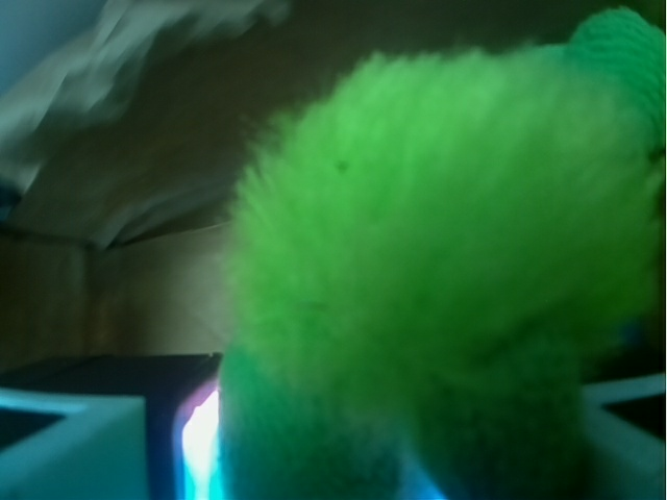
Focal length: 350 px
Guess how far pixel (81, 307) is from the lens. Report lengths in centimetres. 16.3 centimetres
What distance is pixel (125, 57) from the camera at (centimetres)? 7.6 centimetres
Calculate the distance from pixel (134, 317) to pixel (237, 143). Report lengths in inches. 4.2 inches
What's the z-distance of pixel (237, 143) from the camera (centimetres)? 14.6 centimetres
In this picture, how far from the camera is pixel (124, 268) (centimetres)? 18.3 centimetres
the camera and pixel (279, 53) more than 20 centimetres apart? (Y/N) N
